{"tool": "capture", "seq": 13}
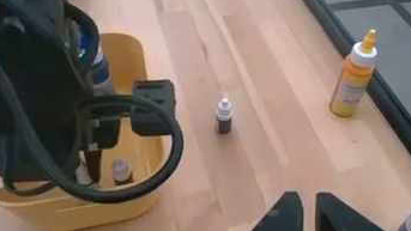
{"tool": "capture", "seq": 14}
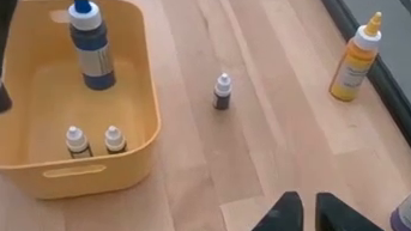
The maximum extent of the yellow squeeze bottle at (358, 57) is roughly 11.3 centimeters.
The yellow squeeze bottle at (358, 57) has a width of 3.6 centimeters.
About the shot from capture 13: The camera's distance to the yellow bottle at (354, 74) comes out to 44.9 centimeters.
